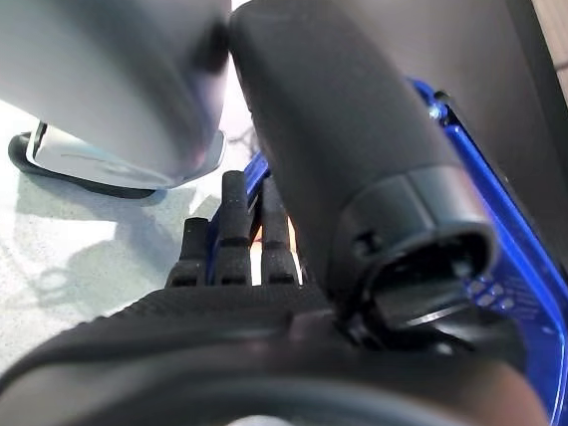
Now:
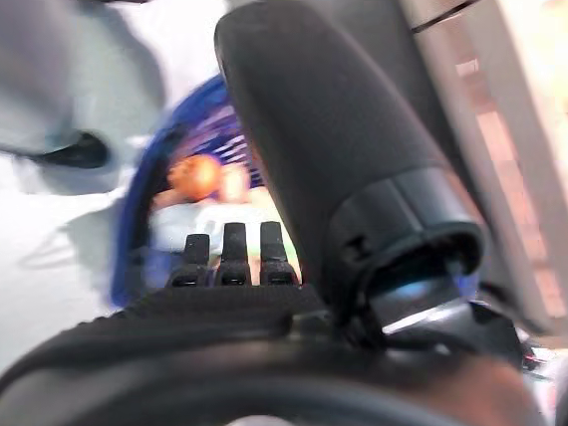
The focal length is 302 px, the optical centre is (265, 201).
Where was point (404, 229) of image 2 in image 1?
on the gripper
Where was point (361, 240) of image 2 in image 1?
on the gripper
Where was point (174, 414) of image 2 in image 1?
on the gripper
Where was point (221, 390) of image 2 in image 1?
on the gripper
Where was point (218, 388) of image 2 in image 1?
on the gripper
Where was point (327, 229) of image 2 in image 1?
on the gripper
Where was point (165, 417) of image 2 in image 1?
on the gripper
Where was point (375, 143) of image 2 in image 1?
on the gripper
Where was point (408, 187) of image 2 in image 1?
on the gripper
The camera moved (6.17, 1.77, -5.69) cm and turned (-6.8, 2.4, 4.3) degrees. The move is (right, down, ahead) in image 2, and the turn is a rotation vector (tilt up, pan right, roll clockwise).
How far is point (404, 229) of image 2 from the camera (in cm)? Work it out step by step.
In image 1: it moves with the camera, so can't triangulate
Depth ≈ 5.2 cm
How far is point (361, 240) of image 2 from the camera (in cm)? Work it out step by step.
In image 1: it moves with the camera, so can't triangulate
Depth ≈ 5.5 cm
